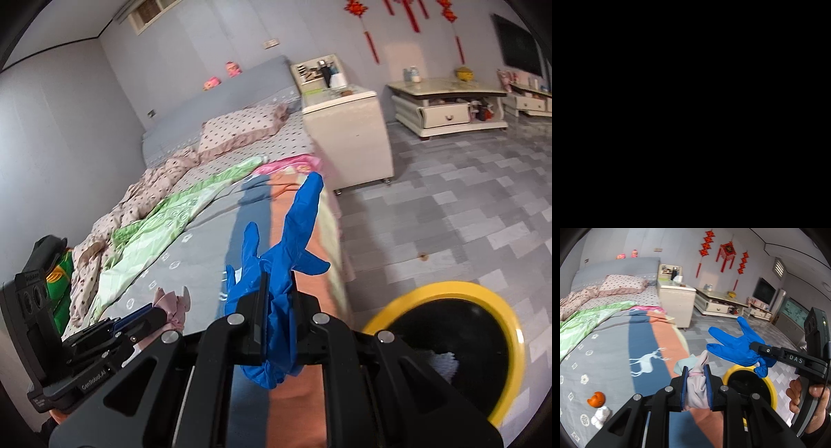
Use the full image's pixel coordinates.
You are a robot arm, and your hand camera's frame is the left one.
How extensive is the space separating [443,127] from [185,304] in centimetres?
212.9

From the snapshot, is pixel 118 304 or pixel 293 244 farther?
pixel 118 304

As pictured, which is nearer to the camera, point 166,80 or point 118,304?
point 118,304

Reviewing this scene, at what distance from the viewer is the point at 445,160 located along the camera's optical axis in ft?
3.85

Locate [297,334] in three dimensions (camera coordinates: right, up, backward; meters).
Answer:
(0.007, -0.041, -0.071)

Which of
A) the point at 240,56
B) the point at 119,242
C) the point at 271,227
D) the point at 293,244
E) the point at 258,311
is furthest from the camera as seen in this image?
the point at 240,56

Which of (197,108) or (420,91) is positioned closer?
(420,91)

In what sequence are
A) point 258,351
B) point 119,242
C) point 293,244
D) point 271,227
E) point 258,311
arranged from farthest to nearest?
point 119,242, point 271,227, point 293,244, point 258,311, point 258,351

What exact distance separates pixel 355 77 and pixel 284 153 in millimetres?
1550

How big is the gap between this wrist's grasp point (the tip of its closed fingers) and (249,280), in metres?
0.02

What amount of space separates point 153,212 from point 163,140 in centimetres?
139.1

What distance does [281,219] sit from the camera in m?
0.54

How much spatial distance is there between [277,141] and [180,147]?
4.401 feet

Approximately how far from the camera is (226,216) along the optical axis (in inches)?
27.77

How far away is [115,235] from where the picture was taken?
1.09 metres

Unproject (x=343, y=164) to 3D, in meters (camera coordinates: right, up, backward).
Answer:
(0.402, 0.368, -1.226)

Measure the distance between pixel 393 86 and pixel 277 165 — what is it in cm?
179.1

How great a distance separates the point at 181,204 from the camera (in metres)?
0.97

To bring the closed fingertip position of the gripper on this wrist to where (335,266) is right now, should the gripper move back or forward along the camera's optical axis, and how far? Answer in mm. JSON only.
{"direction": "forward", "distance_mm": 284}

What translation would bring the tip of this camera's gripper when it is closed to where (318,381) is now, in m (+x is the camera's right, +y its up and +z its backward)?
(0.058, -0.191, -0.111)

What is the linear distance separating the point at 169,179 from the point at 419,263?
1.82 meters

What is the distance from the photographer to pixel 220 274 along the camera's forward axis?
0.50 m

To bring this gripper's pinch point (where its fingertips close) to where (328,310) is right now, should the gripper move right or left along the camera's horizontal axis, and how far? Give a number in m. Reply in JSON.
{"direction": "right", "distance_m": 0.084}

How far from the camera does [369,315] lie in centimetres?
74.0

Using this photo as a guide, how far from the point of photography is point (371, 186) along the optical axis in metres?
1.31

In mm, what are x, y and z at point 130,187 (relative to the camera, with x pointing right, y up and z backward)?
(-1450, 356, -1706)

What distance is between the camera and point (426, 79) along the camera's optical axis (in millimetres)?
1478
